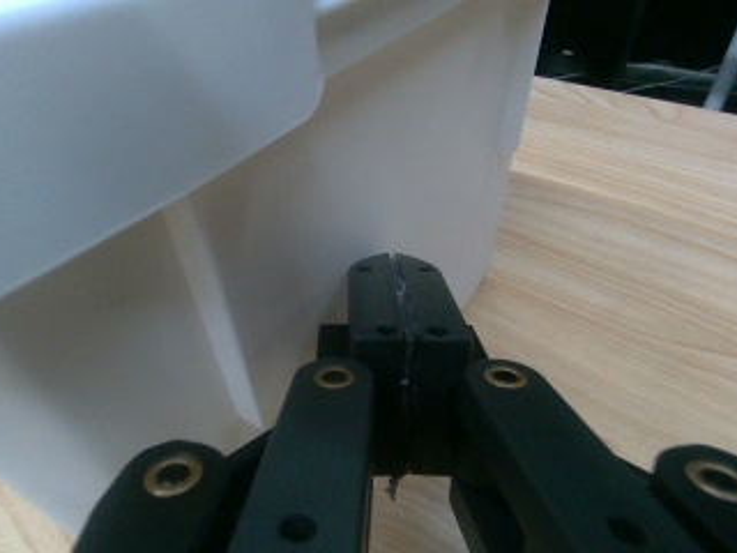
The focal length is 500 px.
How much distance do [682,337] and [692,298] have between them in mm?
22

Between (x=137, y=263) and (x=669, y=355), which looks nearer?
(x=137, y=263)

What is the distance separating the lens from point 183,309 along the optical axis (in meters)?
0.074

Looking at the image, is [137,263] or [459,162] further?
[459,162]

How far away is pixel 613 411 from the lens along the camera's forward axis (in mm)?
159

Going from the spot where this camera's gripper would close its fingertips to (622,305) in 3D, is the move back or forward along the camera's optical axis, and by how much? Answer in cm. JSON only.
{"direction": "forward", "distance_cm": 7.9}

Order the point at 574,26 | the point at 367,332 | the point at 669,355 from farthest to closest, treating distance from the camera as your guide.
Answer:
the point at 574,26, the point at 669,355, the point at 367,332

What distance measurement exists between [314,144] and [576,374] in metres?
0.131

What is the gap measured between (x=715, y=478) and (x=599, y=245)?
0.567 feet

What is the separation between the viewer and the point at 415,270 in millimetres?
99

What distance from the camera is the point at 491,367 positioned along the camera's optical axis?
2.94 inches

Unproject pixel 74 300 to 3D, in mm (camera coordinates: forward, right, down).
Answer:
(59, -36, 3)

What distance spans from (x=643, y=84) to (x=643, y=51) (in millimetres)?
90

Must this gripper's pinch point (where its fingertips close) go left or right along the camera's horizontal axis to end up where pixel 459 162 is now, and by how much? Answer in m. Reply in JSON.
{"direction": "right", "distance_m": 0.022}

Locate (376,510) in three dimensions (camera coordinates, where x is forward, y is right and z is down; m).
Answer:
(0.138, 0.002, 0.064)

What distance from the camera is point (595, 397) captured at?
16.3cm

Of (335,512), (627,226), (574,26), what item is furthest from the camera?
(574,26)

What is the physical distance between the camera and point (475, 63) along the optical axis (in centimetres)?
11.4

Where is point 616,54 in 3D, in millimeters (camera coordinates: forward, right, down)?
(1380, 664, -599)

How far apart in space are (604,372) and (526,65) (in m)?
0.101

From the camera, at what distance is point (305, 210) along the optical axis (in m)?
0.082

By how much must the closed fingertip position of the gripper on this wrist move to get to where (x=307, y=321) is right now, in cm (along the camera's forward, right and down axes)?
(-1.8, -1.4, 0.2)

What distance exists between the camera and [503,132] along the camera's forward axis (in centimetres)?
16.2

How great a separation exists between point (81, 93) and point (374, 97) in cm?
5.1

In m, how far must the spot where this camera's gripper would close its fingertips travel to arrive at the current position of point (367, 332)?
0.034

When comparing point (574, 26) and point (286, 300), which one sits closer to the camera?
point (286, 300)

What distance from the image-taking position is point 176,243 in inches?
2.66
